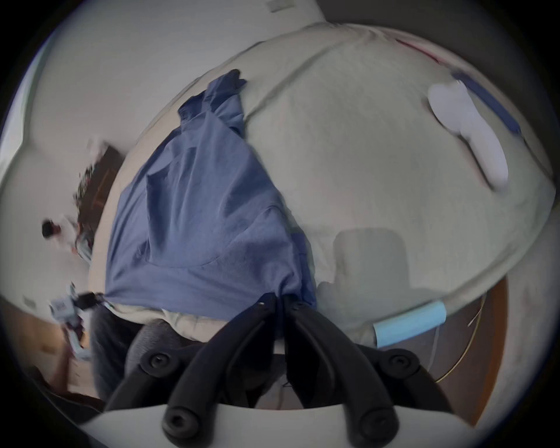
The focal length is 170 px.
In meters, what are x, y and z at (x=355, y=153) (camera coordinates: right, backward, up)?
(0.066, -0.127, 0.062)

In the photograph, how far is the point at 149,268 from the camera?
202 mm

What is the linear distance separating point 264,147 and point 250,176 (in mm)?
47

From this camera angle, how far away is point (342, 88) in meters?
0.16

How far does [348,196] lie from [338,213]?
1.6 cm

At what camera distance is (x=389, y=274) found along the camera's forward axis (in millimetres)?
91

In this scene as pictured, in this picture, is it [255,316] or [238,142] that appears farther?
[238,142]

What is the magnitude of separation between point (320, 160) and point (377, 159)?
5.0cm

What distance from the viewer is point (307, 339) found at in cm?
6.5

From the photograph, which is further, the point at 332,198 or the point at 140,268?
the point at 140,268

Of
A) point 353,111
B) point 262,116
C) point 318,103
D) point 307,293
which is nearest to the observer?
point 307,293

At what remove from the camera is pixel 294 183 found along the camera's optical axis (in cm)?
14.1

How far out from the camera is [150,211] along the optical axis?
0.711ft

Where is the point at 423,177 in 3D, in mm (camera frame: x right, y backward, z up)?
(113, -96, 37)

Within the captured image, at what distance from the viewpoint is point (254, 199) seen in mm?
148

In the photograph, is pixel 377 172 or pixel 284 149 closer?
pixel 377 172

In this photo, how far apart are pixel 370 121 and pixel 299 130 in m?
0.08

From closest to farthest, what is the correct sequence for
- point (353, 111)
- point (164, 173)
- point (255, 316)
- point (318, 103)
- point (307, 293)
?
1. point (255, 316)
2. point (307, 293)
3. point (353, 111)
4. point (318, 103)
5. point (164, 173)

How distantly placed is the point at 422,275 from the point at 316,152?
0.434 feet

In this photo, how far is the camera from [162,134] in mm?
448

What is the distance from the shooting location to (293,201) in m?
0.14

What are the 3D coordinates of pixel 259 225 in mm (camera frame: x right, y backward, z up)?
(-17, -131, 0)

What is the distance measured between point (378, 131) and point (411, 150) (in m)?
0.04
